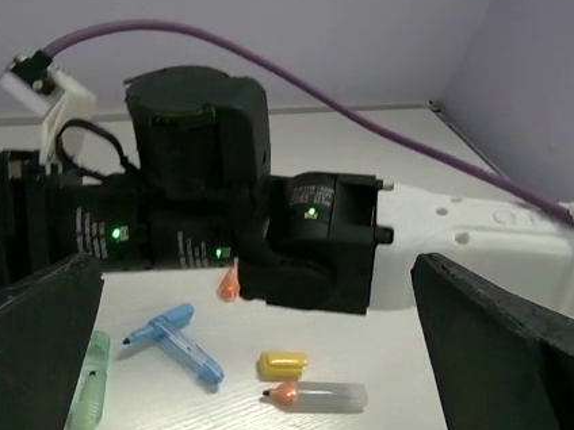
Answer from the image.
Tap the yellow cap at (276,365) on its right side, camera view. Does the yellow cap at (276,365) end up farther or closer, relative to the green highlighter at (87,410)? Closer
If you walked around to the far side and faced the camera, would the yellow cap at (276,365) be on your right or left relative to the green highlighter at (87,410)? Left
